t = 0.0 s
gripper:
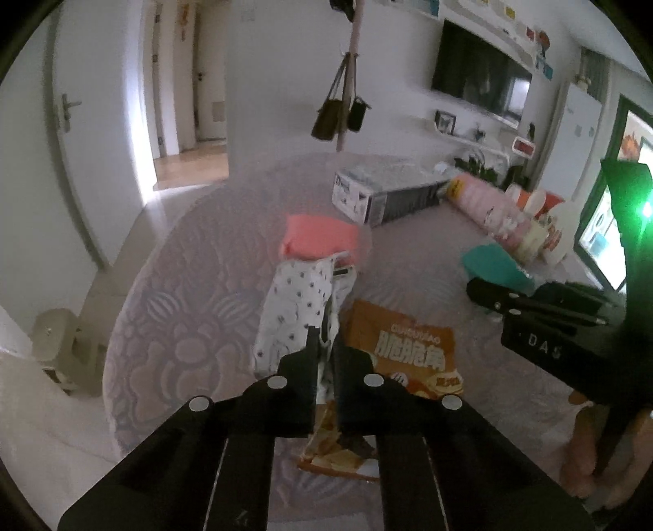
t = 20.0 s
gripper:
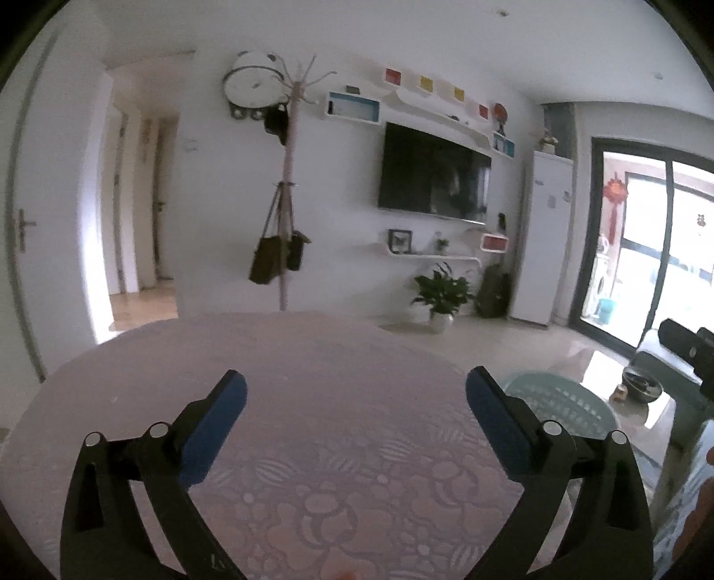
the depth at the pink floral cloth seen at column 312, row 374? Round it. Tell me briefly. It's 29 cm away.
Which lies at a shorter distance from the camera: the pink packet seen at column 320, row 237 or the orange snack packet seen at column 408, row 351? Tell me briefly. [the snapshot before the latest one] The closer one is the orange snack packet.
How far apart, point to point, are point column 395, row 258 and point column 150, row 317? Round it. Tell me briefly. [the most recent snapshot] 202 cm or so.
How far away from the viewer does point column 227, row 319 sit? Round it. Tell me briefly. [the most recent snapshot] I'd estimate 40 cm.
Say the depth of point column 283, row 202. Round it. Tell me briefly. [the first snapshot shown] Somewhere near 25 cm.
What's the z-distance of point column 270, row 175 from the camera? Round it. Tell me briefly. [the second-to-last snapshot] About 29 cm.
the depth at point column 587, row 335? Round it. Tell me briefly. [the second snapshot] It's about 210 cm away.
